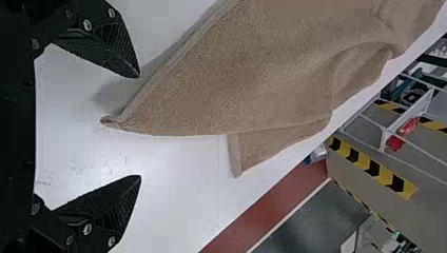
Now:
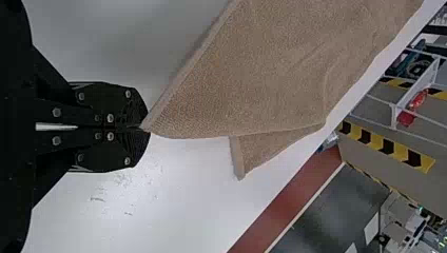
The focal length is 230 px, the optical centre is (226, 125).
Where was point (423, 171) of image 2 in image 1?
[404, 197]
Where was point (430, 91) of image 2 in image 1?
[421, 119]
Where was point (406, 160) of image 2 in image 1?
[389, 184]
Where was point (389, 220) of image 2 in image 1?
[366, 241]
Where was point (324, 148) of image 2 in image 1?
[311, 161]
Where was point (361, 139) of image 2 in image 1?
[348, 157]
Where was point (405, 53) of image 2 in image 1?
[401, 79]
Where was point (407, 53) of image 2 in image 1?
[404, 79]
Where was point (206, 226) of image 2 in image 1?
[171, 226]
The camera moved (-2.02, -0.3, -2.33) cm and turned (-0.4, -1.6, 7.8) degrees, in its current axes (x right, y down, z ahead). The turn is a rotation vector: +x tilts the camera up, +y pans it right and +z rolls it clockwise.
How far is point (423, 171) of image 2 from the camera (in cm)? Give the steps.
Same point in image 1: (404, 197)
Lens distortion: small
Without the rotation = (404, 197) rotated by (0.4, 1.6, -7.8) degrees = (422, 171)
Parallax in x = 422 - 423 = -1 px, too small to triangulate
Estimated depth ~ 168.8 cm
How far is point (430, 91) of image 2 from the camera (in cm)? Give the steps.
Same point in image 1: (421, 119)
Lens distortion: small
Without the rotation = (421, 119) rotated by (0.4, 1.6, -7.8) degrees = (430, 90)
Parallax in y = 90 - 91 = -1 px, too small to triangulate
Estimated depth ~ 194.5 cm
